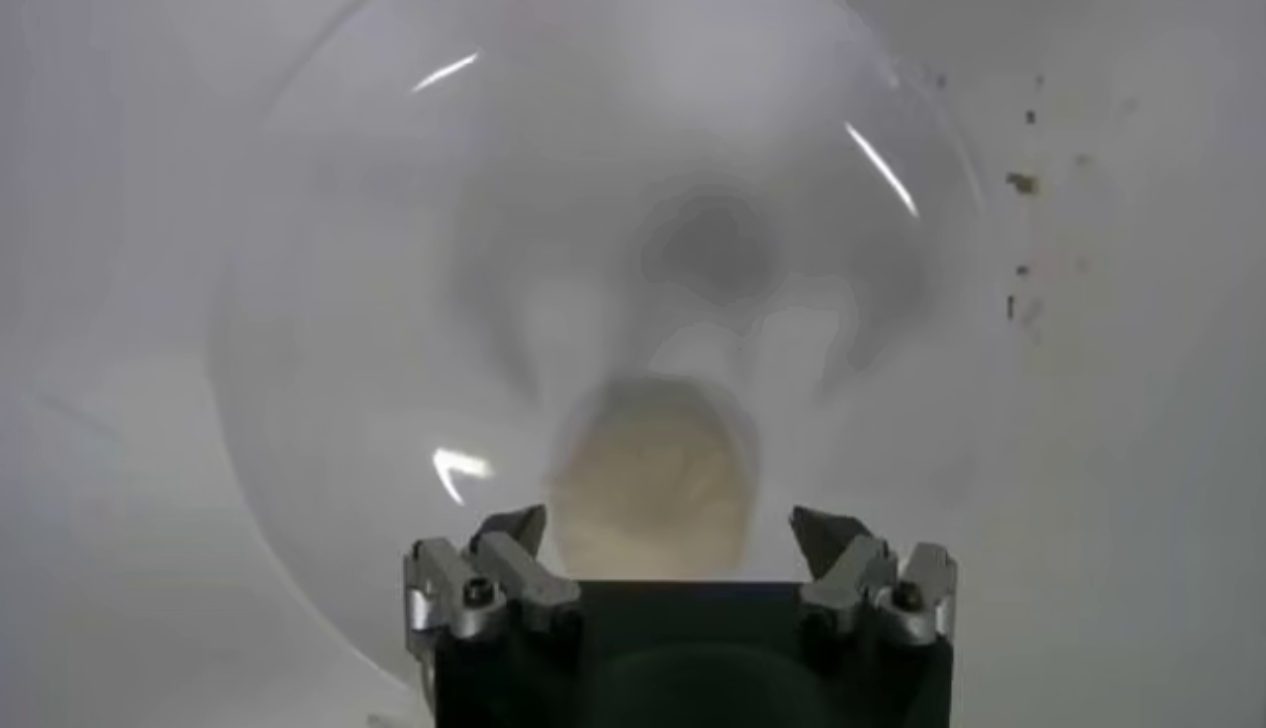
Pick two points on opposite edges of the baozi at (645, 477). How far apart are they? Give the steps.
Physical span ≈ 9.1 cm
Edge pixels: (546, 477), (756, 477)
Apparent span = 756 − 546 = 210 px
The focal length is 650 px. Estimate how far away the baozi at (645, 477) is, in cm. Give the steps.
Distance = focal length × physical span ÷ apparent span = 650 × 9.1 ÷ 210 = 28.2 cm
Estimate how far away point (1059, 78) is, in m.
0.284
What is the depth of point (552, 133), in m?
0.268
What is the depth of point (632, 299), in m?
0.276
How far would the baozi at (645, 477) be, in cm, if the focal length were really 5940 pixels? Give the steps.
Distance = focal length × physical span ÷ apparent span = 5940 × 9.1 ÷ 210 = 257.4 cm
